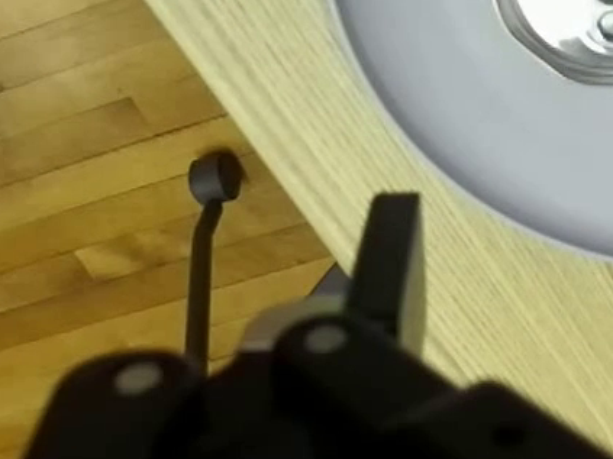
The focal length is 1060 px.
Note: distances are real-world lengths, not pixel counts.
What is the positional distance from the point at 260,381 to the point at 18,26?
125.0 cm

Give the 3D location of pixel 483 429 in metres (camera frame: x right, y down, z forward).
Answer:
(0.016, 0.018, 0.095)

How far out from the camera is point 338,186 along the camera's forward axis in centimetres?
39.7

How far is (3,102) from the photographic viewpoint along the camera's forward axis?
1371 millimetres

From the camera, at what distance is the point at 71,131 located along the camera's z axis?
1.377m

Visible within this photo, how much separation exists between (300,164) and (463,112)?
0.219 feet

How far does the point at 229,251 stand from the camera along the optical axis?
56.82 inches

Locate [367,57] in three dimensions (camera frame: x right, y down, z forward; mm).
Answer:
(20, -57, 348)

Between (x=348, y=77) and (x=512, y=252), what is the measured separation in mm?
93

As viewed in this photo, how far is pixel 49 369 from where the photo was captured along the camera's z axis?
165.3cm

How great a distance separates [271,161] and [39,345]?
1294 millimetres

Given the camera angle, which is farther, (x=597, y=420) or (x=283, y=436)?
(x=597, y=420)

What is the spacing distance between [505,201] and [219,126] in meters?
0.974

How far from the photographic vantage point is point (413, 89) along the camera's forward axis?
35.5cm

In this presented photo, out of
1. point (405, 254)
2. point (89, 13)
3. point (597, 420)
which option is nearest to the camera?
point (405, 254)

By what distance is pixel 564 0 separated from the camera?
0.223 metres

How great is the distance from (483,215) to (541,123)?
0.046 meters

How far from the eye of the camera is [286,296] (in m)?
1.480

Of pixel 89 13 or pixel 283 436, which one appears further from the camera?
pixel 89 13

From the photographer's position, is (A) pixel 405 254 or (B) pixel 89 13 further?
(B) pixel 89 13

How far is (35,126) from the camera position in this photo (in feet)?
4.546

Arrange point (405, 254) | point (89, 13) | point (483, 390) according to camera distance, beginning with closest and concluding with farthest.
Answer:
point (483, 390), point (405, 254), point (89, 13)

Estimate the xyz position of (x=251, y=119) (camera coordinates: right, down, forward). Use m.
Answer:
(-0.019, -0.040, 0.388)
